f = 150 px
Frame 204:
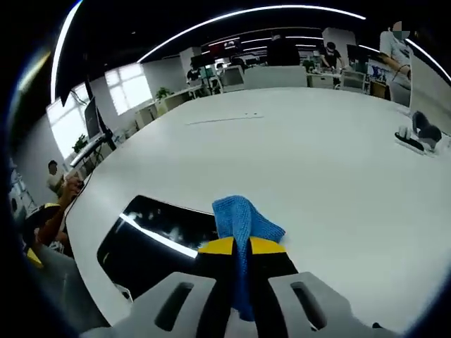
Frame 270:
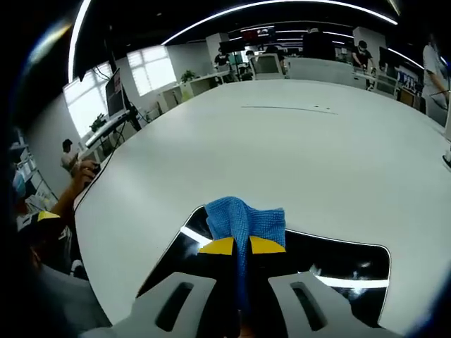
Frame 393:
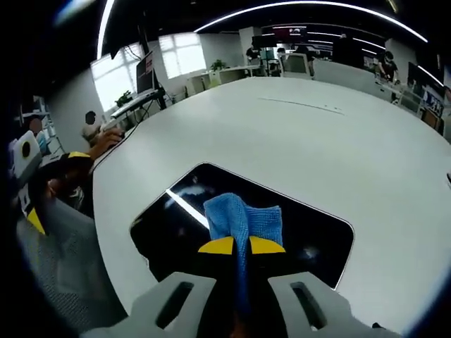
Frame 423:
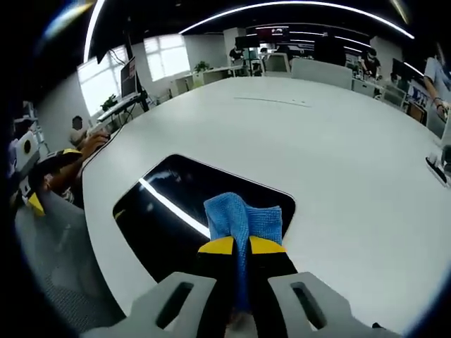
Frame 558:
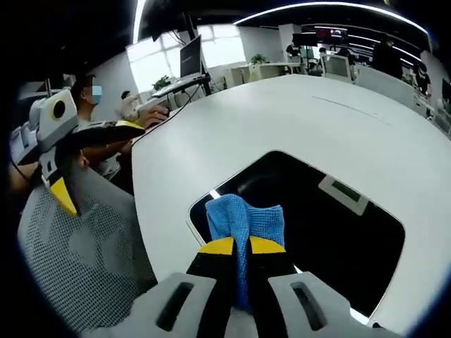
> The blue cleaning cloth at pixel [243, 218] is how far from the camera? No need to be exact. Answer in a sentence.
The camera sees the blue cleaning cloth at pixel [243, 218] at a depth of 12 cm.
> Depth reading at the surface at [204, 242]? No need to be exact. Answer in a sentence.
The surface at [204, 242] lies at roughly 13 cm from the camera.
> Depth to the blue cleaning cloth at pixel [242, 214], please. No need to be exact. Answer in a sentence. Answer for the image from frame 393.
The distance between the lens and the blue cleaning cloth at pixel [242, 214] is 12 cm.
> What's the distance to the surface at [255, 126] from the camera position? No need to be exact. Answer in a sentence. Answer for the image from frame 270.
In camera coordinates, the surface at [255, 126] has a depth of 31 cm.
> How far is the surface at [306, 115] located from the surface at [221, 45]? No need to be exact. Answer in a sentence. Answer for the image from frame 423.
The straight-line distance between the surface at [306, 115] and the surface at [221, 45] is 688 cm.
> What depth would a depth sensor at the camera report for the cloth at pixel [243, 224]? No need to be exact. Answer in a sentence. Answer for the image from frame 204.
From where the picture was taken, the cloth at pixel [243, 224] is about 11 cm away.
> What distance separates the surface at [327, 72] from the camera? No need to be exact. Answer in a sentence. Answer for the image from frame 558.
From where the picture was taken, the surface at [327, 72] is about 145 cm away.
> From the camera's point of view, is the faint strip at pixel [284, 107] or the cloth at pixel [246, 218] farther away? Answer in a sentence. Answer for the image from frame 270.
Checking the cloth at pixel [246, 218] against the faint strip at pixel [284, 107], the farther from the camera turns out to be the faint strip.
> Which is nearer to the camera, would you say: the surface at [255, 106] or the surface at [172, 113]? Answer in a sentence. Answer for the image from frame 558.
Comparing the surface at [255, 106] with the surface at [172, 113], the nearer to the camera is the surface at [255, 106].
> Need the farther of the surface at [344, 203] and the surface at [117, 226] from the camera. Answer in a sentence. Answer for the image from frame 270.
Of the surface at [344, 203] and the surface at [117, 226], the more distant from the viewpoint is the surface at [117, 226].
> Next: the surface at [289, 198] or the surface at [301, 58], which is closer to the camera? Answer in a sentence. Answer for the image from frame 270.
Comparing the surface at [289, 198] and the surface at [301, 58], the smaller distance from the camera belongs to the surface at [289, 198].
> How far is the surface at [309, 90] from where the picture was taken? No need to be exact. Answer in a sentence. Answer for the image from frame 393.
The range from the camera to the surface at [309, 90] is 52 cm.
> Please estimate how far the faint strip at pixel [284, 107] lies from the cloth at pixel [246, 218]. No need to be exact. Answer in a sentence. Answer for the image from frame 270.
The 3D distance between the faint strip at pixel [284, 107] and the cloth at pixel [246, 218] comes to 36 cm.
